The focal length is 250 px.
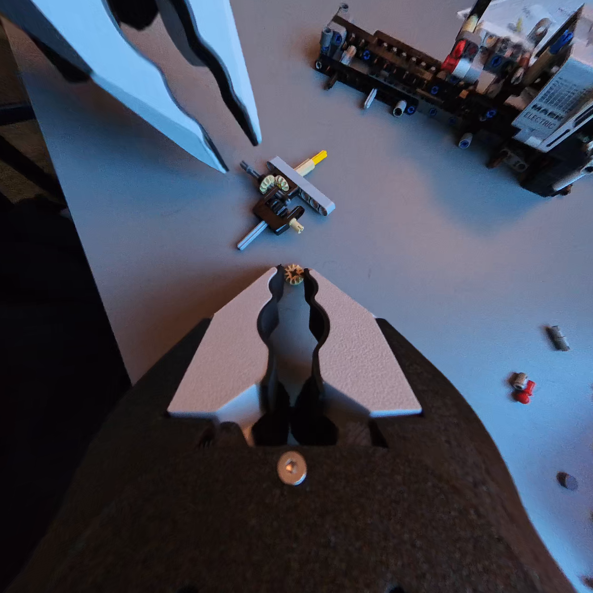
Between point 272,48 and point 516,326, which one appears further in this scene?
point 272,48

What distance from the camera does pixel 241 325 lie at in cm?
9.2

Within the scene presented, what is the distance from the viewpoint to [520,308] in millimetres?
166

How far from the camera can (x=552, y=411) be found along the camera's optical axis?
151 mm

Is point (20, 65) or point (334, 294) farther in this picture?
point (20, 65)

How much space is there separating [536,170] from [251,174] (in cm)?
20.4

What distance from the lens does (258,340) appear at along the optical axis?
8.5 centimetres

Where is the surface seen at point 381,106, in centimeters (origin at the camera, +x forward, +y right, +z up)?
(19.8, 6.8, 15.1)

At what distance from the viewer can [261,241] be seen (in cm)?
16.0

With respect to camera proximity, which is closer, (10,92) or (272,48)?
(272,48)

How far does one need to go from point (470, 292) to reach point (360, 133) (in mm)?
140

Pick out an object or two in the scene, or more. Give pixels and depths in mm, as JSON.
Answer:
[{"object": "small tan gear", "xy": [293, 274], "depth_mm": 153}]

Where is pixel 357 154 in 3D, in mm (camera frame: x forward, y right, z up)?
(184, 45, 105)

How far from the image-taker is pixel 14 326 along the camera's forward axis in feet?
0.558

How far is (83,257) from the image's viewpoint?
0.799ft

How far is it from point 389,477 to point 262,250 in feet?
0.438

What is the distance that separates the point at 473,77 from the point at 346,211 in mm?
117

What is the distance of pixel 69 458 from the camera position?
0.158 metres
